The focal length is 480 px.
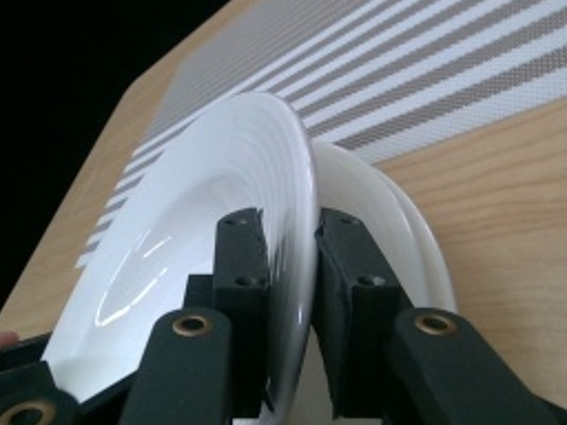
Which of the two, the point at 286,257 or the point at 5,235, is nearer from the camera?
the point at 286,257

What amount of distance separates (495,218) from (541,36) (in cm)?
8.5

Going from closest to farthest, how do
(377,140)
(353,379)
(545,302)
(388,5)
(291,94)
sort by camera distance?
(353,379), (545,302), (377,140), (388,5), (291,94)

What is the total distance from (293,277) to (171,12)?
5.193 ft

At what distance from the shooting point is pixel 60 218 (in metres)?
0.594

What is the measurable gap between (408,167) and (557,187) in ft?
0.205

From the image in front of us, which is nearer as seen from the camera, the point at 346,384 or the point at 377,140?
the point at 346,384

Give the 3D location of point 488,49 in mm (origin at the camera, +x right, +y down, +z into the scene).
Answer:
(88, -71, 217)

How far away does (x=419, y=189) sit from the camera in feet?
0.652

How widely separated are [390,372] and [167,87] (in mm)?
561

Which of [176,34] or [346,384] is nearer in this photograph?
[346,384]

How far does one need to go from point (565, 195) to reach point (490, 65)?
0.079 meters

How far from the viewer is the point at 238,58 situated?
450mm

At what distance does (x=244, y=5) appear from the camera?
0.540 meters

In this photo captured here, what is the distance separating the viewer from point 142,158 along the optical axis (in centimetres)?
48.7

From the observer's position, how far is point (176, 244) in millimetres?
219

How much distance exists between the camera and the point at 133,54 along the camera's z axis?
4.931ft

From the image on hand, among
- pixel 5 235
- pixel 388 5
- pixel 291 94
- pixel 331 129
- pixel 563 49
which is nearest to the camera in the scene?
pixel 563 49

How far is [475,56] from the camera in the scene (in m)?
0.221

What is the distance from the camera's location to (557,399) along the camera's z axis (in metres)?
0.126

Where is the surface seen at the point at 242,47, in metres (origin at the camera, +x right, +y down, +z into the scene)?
(-0.040, -0.157, 0.459)

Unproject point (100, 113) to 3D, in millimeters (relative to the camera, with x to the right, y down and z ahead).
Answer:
(-549, -295, 1408)

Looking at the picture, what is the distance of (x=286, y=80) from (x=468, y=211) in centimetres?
20.3
